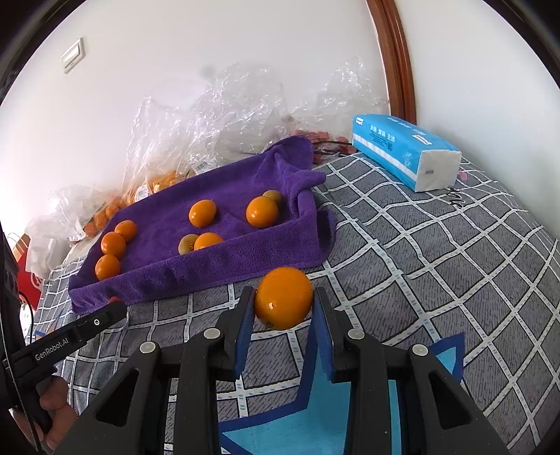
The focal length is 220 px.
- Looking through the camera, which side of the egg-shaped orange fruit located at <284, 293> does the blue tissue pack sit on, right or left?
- Right.
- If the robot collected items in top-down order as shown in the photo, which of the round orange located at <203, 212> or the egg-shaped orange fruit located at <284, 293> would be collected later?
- The egg-shaped orange fruit.
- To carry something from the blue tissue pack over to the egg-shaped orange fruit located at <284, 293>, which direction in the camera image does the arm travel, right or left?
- Left.
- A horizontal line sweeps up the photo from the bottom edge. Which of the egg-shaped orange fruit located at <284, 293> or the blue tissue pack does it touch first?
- The egg-shaped orange fruit.
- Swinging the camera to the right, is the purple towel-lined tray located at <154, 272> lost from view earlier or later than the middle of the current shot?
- Earlier.
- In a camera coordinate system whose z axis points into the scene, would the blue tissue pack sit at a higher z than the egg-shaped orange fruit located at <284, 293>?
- Yes.
